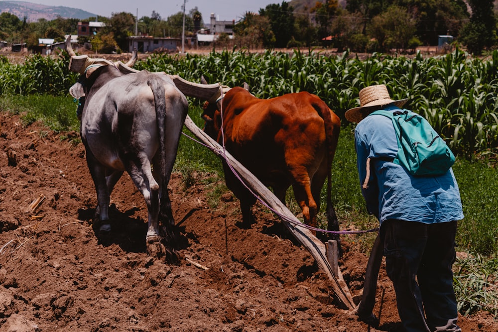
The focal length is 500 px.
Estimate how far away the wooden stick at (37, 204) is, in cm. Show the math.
Endpoints: (43, 194), (28, 212)
Physical span ≈ 34.4 cm
Span in the image = √((43 − 28)² + (212 − 194)²) = 23 px
Depth = focal length × physical span / span in the image = 500 × 34.4 / 23 = 747.8 cm
